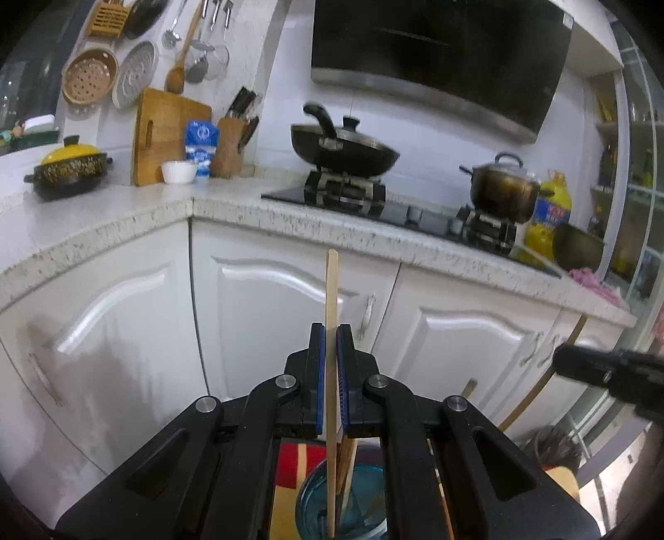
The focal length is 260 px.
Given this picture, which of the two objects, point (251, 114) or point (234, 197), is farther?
point (251, 114)

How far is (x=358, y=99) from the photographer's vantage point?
2.671 feet

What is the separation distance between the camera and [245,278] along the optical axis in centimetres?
52.4

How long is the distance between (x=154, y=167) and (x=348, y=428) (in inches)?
30.00

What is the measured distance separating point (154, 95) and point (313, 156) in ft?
1.61

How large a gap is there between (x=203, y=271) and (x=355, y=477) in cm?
51.1

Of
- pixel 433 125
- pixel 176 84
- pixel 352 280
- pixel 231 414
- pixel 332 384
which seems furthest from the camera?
pixel 433 125

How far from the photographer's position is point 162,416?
475mm

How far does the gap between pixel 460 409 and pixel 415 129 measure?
1002 millimetres

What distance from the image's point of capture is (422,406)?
0.07 m

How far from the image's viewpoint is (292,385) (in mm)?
77

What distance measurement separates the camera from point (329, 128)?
18.45 inches

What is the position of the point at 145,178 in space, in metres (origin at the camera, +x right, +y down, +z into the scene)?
(-0.490, -0.249, 0.522)

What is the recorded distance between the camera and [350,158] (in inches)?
22.47

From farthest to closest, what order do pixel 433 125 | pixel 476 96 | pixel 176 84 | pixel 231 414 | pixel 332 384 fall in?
pixel 433 125 → pixel 476 96 → pixel 176 84 → pixel 332 384 → pixel 231 414

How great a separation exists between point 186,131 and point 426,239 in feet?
2.41

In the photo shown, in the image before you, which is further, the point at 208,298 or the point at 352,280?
the point at 208,298

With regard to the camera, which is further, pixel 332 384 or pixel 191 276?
pixel 191 276

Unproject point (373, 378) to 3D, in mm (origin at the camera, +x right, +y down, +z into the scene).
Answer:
(15, 36, 79)

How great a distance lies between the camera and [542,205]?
0.70 meters

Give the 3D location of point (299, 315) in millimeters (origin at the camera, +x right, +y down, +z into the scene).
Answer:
(-62, 91, 534)

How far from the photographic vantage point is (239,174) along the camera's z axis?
840mm

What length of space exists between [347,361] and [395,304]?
41.6 centimetres
